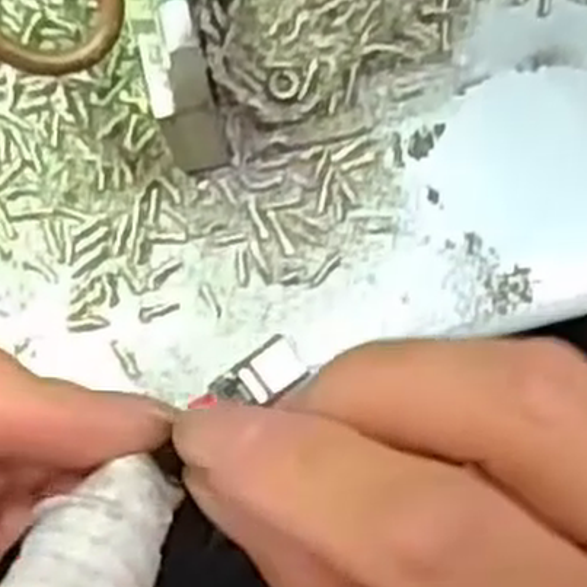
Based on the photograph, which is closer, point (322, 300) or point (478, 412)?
point (478, 412)

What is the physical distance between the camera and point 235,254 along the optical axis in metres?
0.230

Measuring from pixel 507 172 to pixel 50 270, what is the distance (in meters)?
0.096

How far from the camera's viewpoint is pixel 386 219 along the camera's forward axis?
231mm

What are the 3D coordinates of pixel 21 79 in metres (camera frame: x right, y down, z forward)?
(-0.056, -0.044, 0.235)

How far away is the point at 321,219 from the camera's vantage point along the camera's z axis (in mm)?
231

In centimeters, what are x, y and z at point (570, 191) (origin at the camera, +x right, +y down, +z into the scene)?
(5.7, -2.1, 23.1)

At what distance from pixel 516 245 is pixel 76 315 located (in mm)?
91

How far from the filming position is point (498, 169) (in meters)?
0.232

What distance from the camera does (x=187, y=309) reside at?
9.01 inches

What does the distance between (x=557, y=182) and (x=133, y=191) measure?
8.7 cm

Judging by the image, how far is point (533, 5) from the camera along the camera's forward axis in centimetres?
23.7

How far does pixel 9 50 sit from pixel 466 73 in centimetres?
10.5

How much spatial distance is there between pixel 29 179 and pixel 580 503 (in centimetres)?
13.9

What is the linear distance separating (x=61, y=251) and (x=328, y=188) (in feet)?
0.184

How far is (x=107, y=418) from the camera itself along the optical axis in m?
0.160

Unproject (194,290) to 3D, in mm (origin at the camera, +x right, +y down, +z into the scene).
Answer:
(-20, 0, 229)

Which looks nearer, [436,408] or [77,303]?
[436,408]

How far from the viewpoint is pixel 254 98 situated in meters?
0.227

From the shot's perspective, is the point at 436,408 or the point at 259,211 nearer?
the point at 436,408

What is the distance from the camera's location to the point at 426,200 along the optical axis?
0.231m
